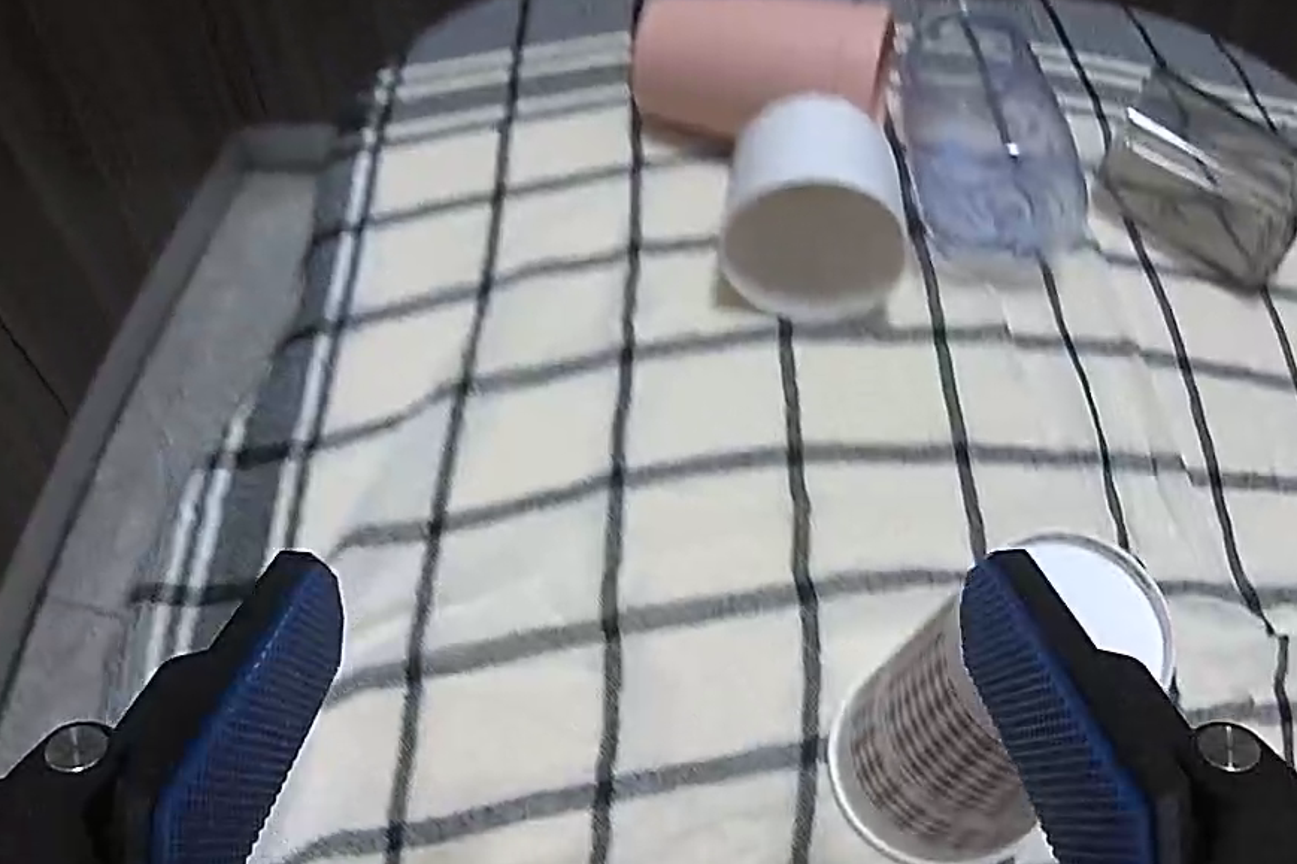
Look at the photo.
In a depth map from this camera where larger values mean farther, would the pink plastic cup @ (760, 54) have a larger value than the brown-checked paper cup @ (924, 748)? yes
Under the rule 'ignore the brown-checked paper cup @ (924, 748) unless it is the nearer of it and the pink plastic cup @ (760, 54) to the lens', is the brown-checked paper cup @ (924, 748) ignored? no
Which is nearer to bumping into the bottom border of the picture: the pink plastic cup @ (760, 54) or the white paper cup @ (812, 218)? the white paper cup
